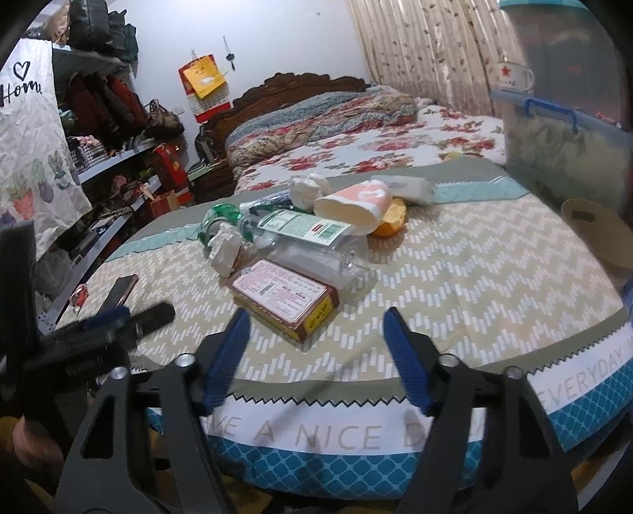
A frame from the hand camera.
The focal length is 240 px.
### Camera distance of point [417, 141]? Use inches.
Somewhere near 38 in.

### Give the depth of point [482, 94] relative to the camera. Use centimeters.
Looks like 97 cm.

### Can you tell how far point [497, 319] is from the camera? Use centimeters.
It's roughly 18 cm from the lens.

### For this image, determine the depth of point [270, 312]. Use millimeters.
Maybe 226 mm.

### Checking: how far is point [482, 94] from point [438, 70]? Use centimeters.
approx 42 cm

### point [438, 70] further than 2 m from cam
No.

